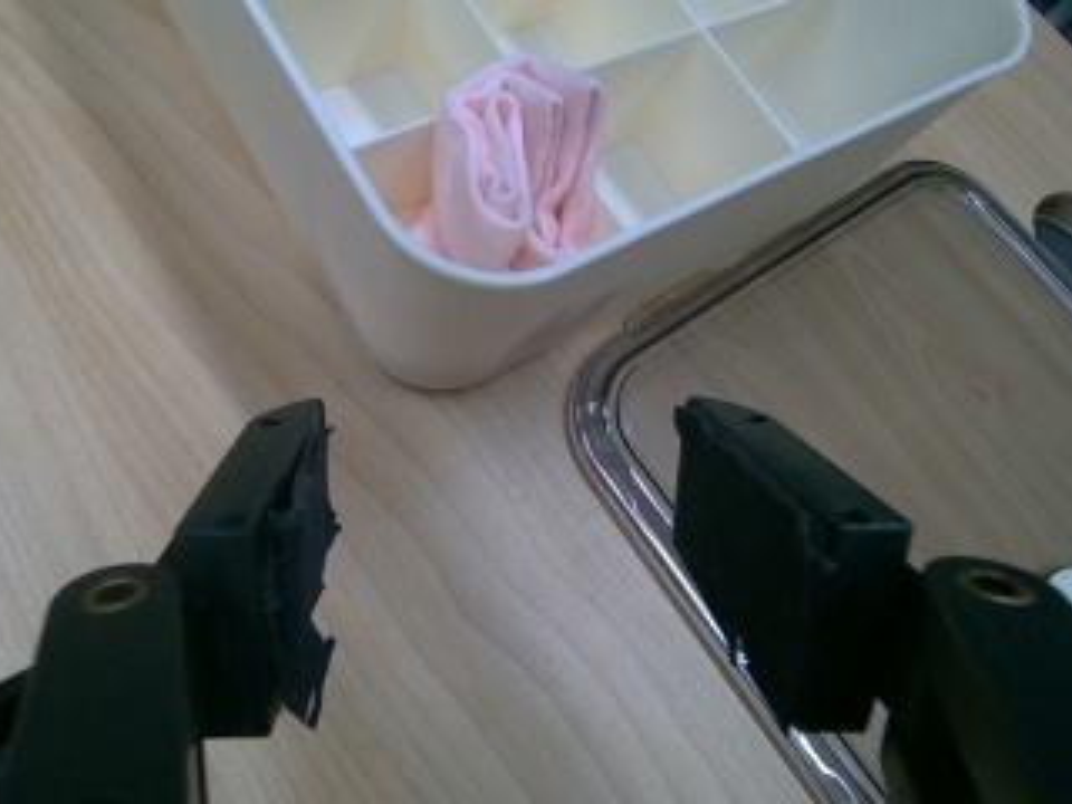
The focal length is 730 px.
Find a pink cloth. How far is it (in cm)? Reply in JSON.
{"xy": [507, 216], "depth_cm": 16.5}
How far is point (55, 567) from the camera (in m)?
0.177
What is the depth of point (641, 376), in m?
0.223
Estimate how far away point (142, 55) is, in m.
0.232
